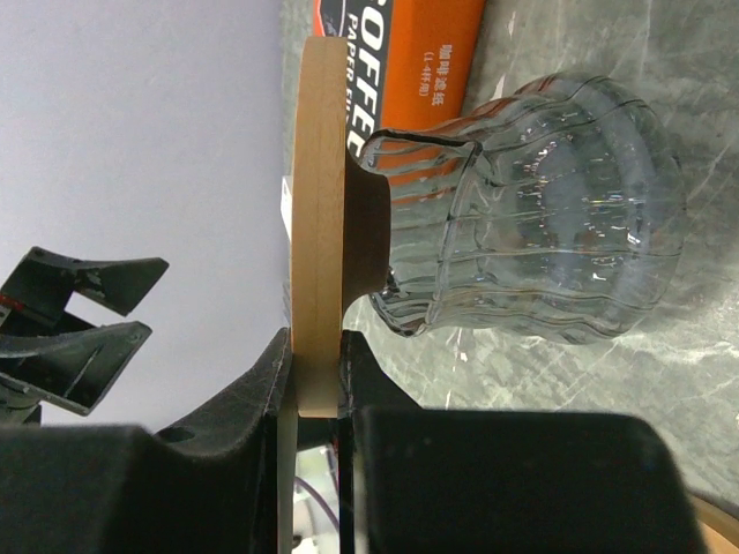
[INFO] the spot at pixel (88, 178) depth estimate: 68.3 centimetres
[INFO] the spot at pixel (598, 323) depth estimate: 19.3 centimetres
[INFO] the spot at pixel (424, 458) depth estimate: 3.2 centimetres
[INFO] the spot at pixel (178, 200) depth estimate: 74.6 centimetres
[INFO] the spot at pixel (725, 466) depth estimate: 18.1 centimetres
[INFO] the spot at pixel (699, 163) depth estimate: 17.2 centimetres
